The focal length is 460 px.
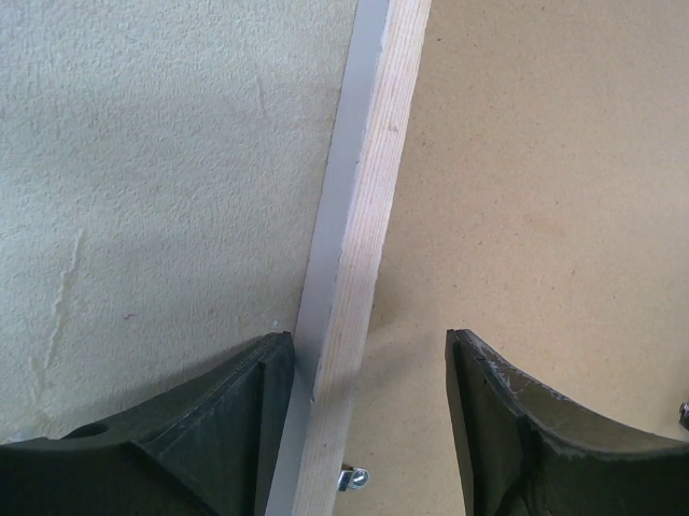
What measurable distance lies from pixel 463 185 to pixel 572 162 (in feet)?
0.24

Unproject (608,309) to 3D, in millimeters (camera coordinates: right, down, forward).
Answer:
(150, 29, 246)

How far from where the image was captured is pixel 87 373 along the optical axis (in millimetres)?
130

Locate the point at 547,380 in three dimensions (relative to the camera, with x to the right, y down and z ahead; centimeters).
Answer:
(10.4, 6.3, 22.7)

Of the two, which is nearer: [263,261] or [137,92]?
[137,92]

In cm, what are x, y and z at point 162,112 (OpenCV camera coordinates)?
(-4.9, -3.9, 13.0)

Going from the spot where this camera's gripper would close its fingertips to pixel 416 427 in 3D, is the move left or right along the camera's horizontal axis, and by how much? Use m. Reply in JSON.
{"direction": "right", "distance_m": 0.021}

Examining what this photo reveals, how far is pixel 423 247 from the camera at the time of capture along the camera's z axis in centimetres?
17.6

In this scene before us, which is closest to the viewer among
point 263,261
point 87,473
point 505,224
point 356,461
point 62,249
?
point 87,473

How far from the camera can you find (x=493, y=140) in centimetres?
18.7

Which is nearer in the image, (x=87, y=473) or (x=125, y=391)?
(x=87, y=473)

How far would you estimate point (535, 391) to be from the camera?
0.09 m

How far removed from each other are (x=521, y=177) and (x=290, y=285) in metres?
0.11

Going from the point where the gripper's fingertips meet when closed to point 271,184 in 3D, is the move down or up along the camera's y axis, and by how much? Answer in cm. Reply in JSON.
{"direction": "up", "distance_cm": 4.9}

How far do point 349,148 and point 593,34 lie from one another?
149mm

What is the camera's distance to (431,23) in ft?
0.54

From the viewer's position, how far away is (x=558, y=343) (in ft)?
0.74

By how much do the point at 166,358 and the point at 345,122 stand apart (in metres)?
0.09

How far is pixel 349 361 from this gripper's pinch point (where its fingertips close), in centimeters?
1.5

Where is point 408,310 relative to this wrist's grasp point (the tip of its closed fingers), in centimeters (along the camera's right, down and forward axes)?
(1.7, -0.6, 2.9)

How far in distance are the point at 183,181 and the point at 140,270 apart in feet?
0.09

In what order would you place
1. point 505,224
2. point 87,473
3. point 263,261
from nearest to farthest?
1. point 87,473
2. point 263,261
3. point 505,224

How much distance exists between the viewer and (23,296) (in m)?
0.12

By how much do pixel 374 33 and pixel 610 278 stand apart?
0.19 m

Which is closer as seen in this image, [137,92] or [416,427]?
[137,92]

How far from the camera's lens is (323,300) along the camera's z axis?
151 mm

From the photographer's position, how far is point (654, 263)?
0.27m
